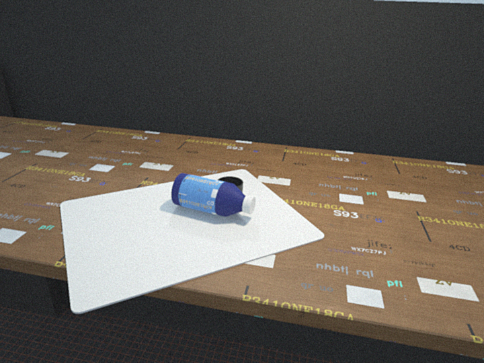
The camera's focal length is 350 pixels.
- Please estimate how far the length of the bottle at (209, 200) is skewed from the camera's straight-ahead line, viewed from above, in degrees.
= 69
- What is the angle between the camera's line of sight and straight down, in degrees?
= 64
